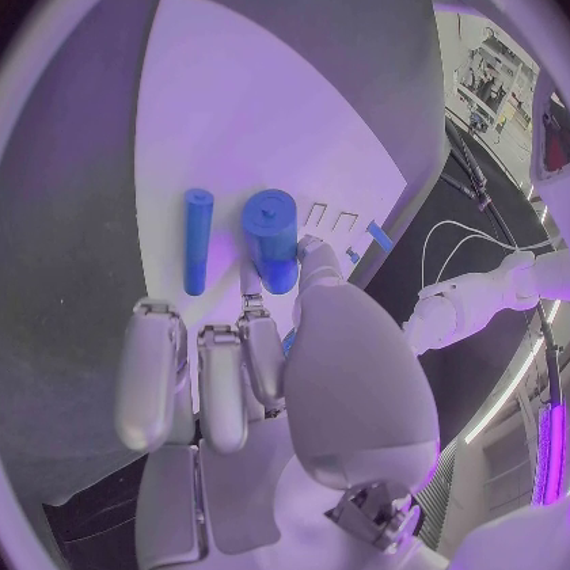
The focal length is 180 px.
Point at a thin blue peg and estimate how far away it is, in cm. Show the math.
Pixel: (196, 239)
Endpoints: (196, 295), (199, 189)
Size in pixels = √((199 − 196)² + (295 − 189)²) = 106 px
True size ≈ 4.9 cm
Distance = focal length × true size / size in pixels = 180 × 4.9 / 106 = 8.3 cm
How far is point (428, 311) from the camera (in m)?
0.304
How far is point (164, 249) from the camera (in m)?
0.084
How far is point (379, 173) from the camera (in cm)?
18.7
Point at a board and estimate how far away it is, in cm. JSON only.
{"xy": [244, 105], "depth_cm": 6.5}
